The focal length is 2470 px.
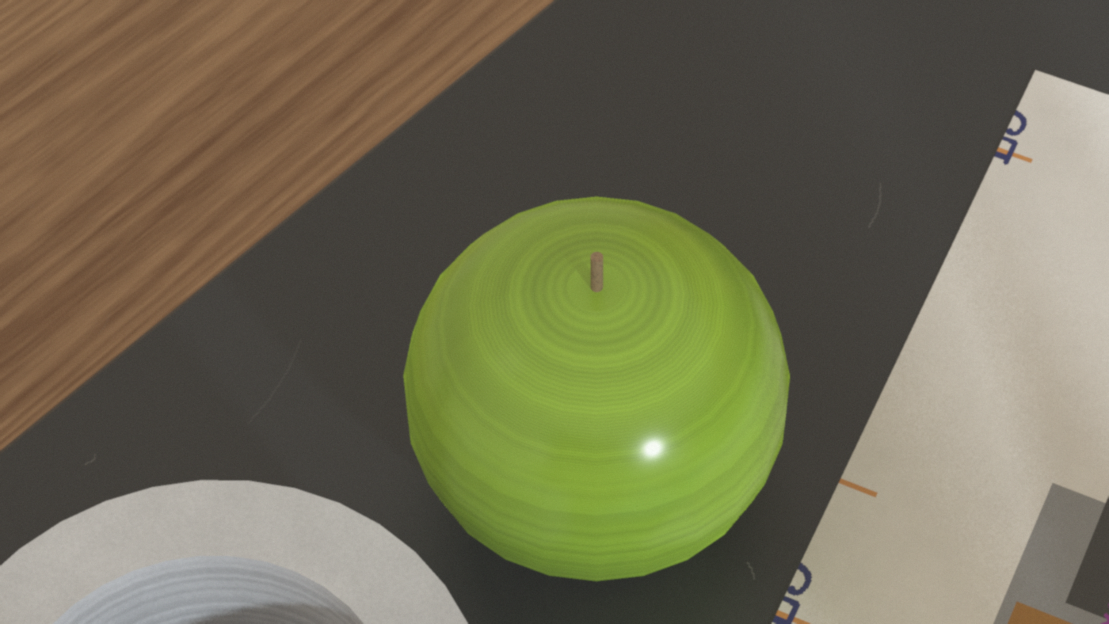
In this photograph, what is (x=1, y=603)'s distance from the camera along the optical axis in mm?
481

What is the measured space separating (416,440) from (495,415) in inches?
1.17

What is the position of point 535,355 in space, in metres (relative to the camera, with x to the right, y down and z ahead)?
(-0.004, 0.009, 0.484)

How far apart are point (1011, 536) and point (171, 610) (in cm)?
18.3

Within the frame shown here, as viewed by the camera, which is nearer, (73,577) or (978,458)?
(73,577)

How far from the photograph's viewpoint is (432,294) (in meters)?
0.514

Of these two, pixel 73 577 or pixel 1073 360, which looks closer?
pixel 73 577

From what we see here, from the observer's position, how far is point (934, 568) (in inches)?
21.12

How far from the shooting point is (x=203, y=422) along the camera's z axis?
0.561m

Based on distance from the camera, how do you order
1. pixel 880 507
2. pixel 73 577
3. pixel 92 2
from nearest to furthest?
pixel 73 577, pixel 880 507, pixel 92 2

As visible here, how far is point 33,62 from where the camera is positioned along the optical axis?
1818 millimetres

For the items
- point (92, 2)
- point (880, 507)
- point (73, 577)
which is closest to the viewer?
point (73, 577)

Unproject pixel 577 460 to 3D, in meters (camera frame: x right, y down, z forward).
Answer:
(0.004, 0.029, 0.482)

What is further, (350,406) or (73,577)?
(350,406)

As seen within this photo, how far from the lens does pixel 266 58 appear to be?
1.817 meters

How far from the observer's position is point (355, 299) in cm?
57.9

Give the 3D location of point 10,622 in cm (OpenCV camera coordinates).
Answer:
(-10.5, 6.0, 47.8)

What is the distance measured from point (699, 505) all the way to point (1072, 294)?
0.431ft

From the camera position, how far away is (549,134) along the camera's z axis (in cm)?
60.7

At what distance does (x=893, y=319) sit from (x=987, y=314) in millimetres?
22

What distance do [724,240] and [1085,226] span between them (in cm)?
8.6

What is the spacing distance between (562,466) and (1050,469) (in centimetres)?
12.8

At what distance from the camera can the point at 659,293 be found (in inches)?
19.30
